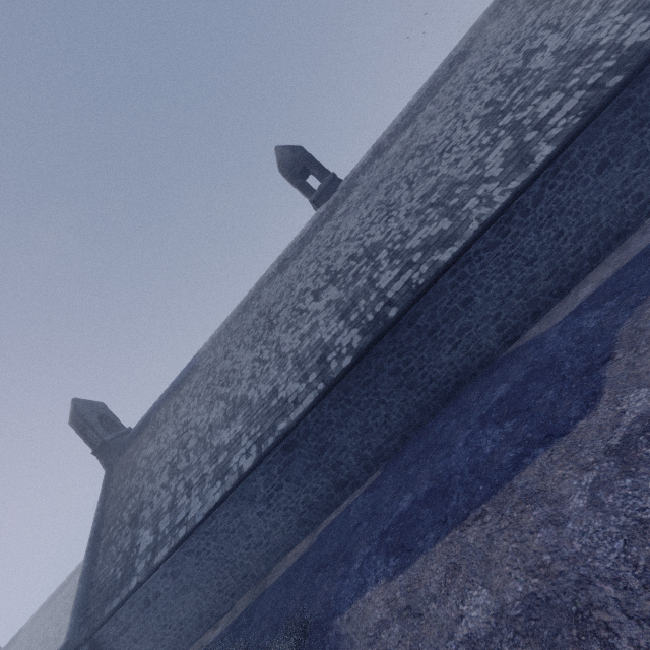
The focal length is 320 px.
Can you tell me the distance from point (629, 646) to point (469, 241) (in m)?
8.12

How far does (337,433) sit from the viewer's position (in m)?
10.2

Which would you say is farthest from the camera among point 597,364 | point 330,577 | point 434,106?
point 434,106

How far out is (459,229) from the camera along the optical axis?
934 cm

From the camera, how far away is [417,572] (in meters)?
5.13

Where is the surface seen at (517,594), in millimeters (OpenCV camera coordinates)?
(2129, 2983, 3596)

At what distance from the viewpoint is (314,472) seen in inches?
409

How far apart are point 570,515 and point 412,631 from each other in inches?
102

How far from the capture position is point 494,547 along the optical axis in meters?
4.32

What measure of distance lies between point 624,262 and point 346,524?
369 inches

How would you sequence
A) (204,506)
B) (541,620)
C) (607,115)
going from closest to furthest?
1. (541,620)
2. (607,115)
3. (204,506)

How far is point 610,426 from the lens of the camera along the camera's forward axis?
4316 millimetres

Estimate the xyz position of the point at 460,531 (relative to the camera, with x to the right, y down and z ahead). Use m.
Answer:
(2.11, 3.22, 5.06)

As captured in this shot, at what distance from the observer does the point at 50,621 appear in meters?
39.2

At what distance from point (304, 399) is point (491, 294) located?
635cm

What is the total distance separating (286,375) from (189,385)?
790 centimetres

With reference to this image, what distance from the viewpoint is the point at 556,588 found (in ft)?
10.9

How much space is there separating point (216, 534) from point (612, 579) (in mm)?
11488

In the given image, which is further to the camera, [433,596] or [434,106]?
[434,106]

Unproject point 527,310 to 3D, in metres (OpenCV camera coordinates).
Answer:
(5.55, -0.40, 8.91)

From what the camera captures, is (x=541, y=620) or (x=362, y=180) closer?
(x=541, y=620)

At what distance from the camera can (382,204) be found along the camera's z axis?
12.9m

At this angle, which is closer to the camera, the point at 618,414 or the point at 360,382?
the point at 618,414
